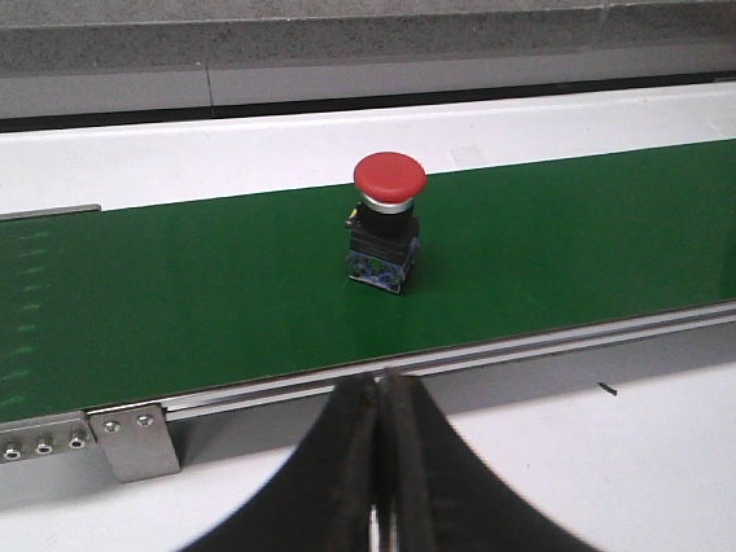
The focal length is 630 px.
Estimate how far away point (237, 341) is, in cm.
33.9
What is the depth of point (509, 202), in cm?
43.2
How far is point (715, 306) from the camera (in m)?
0.38
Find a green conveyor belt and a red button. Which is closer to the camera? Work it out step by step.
Green conveyor belt: pixel (138, 303), depth ≈ 35.4 cm
Red button: pixel (389, 176), depth ≈ 31.9 cm
Depths: 31.9 < 35.4
Closer: red button
